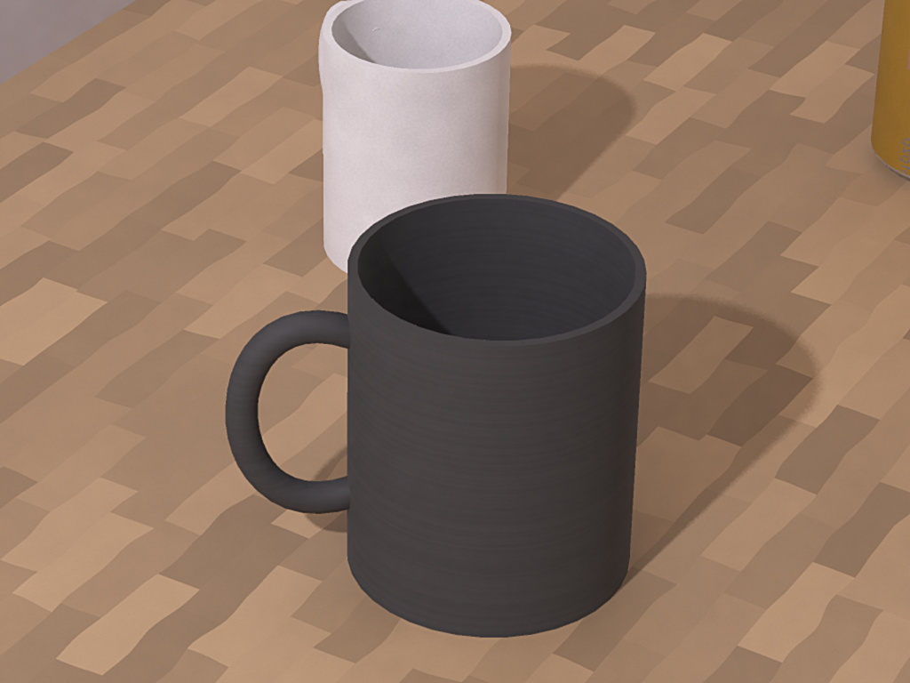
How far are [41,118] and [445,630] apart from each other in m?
0.359

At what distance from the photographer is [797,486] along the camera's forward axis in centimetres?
100.8

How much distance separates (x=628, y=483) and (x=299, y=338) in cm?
11.0

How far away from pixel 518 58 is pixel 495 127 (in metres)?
0.176

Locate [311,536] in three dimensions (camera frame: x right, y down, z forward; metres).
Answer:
(-0.045, 0.061, 0.980)

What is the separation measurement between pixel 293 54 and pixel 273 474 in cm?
35.3

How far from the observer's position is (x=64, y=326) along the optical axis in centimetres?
108.2

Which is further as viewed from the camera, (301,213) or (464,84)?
(301,213)

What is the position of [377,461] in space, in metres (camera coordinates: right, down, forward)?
(-0.023, 0.035, 0.923)

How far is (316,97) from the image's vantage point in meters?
1.231

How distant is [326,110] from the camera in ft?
3.597

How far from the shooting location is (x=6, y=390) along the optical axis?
3.436 feet

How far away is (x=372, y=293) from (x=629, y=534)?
108 millimetres

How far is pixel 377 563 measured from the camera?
943mm

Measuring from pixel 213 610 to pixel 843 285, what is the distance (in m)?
0.289

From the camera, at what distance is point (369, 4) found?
1112mm

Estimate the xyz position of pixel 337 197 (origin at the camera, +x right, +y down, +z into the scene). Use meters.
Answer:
(-0.042, -0.051, 1.106)

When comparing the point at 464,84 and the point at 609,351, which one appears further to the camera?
the point at 464,84

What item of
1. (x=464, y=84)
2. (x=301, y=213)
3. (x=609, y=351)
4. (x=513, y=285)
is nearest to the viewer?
(x=609, y=351)

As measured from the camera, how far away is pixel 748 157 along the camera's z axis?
1.195 m

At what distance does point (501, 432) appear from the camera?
0.899 m

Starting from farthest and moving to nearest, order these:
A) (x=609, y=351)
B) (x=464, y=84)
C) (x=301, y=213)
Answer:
1. (x=301, y=213)
2. (x=464, y=84)
3. (x=609, y=351)
